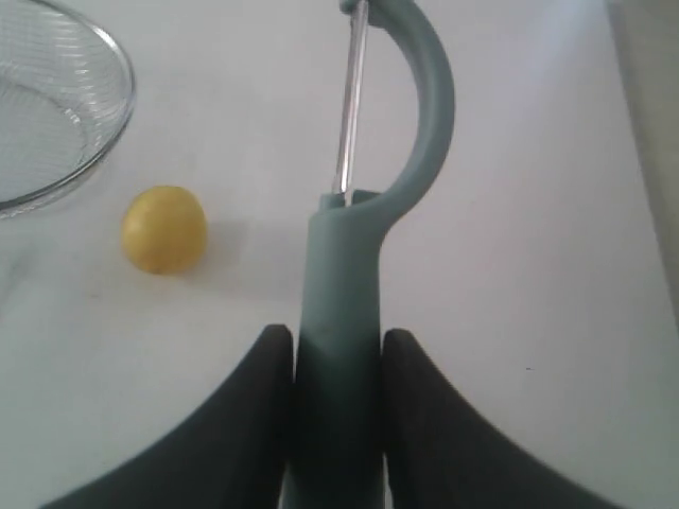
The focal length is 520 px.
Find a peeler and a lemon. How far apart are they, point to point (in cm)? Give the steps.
Peeler: pixel (342, 318), depth: about 10.9 cm
Lemon: pixel (163, 229), depth: about 34.0 cm
Difference across the image: about 11.5 cm
Depth difference = 34.0 - 10.9 = 23.1 cm
Straight-line distance = sqrt(difference across the image^2 + depth difference^2) = sqrt(11.5^2 + 23.1^2) = 25.8 cm
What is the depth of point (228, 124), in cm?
47.1
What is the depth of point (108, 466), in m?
0.319
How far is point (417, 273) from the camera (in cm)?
41.5
